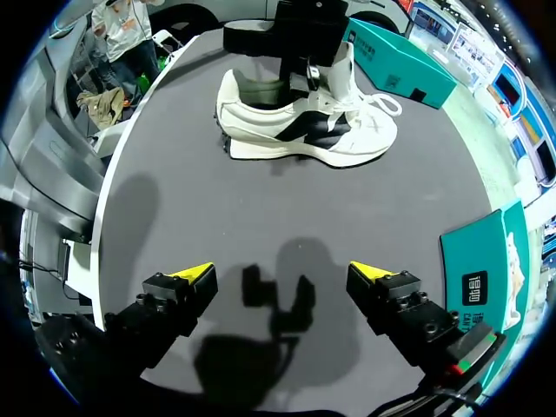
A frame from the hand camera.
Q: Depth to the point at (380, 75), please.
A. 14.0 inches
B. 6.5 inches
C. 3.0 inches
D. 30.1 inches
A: A
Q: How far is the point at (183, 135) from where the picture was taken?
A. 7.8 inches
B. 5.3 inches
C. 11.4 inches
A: C
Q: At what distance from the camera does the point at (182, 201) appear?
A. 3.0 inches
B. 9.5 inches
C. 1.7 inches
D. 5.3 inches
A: B
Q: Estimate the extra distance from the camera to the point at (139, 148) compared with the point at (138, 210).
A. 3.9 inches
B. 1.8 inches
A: B
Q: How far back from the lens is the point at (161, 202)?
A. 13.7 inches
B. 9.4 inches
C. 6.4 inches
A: B
